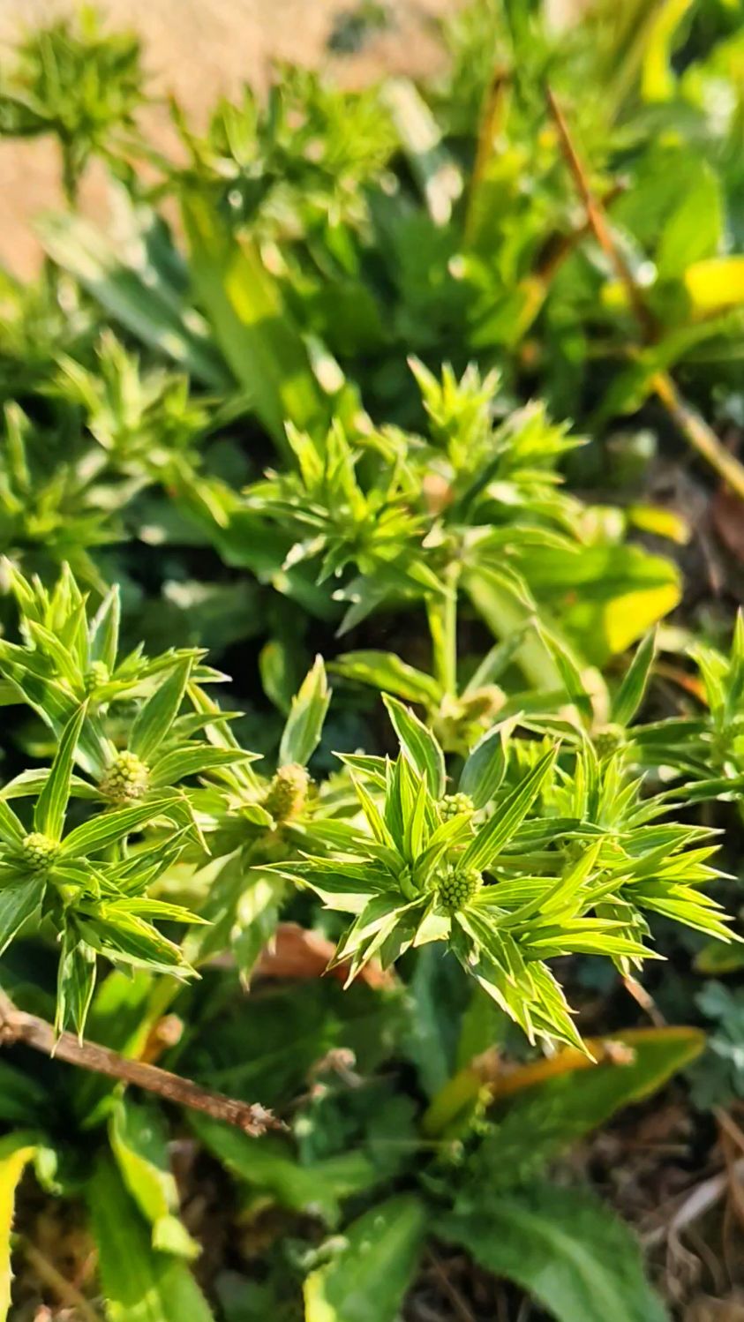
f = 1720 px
Question: Out of the narrow pointed leaf at [58, 780] and the broad green leaf at [251, 321], which is closer in?
Answer: narrow pointed leaf

